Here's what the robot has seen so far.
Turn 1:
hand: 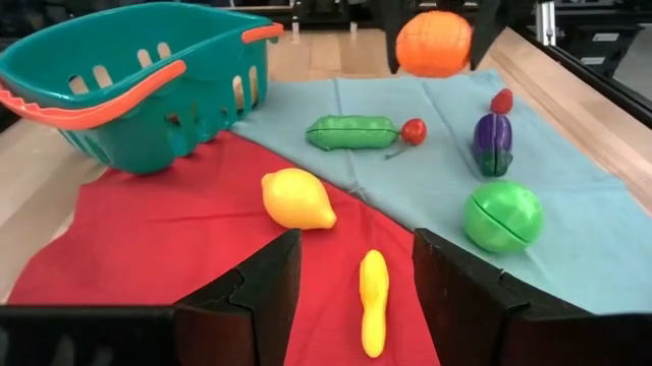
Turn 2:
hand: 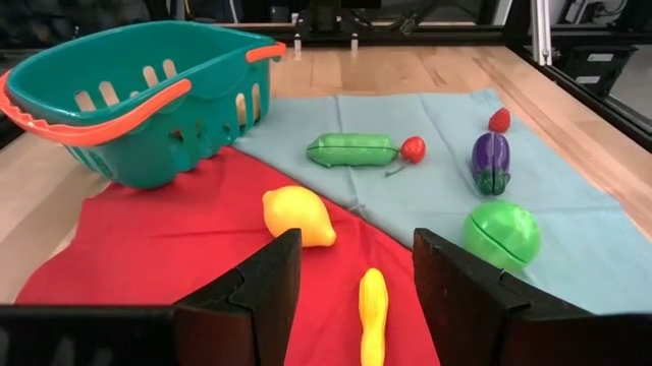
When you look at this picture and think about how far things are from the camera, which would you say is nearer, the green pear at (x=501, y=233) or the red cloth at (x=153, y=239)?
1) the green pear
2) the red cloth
1) the green pear
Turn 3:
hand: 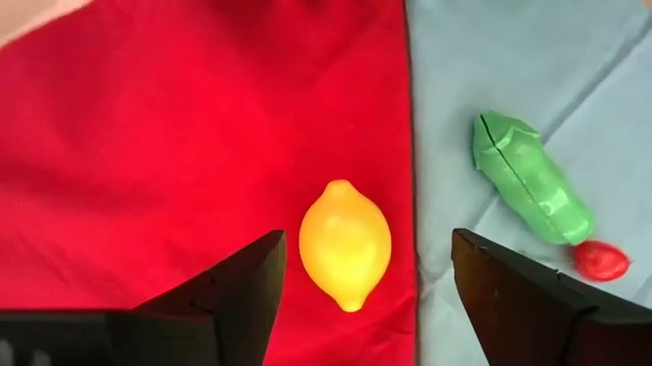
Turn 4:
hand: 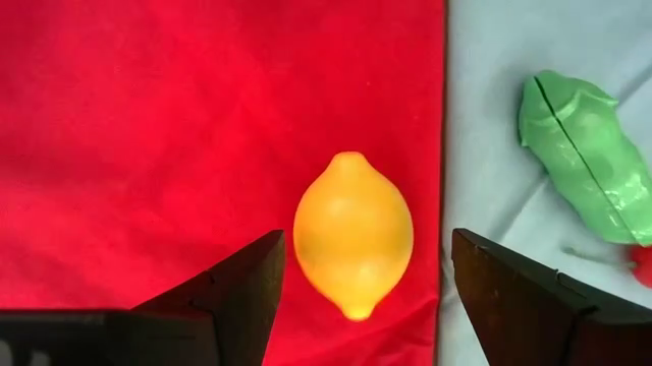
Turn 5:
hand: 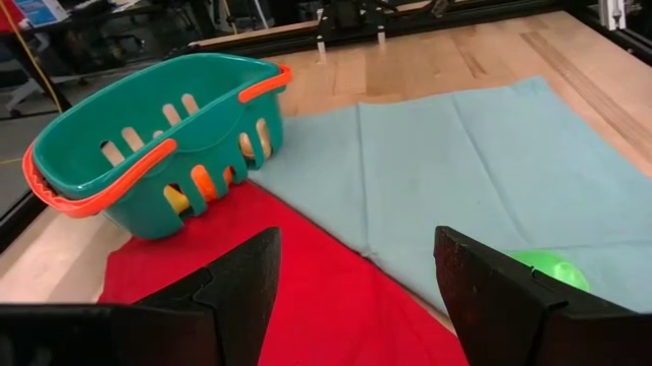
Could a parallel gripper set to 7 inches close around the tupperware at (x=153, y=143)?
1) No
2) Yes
1) No
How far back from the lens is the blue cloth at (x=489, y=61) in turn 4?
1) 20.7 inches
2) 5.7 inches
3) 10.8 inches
2) 5.7 inches
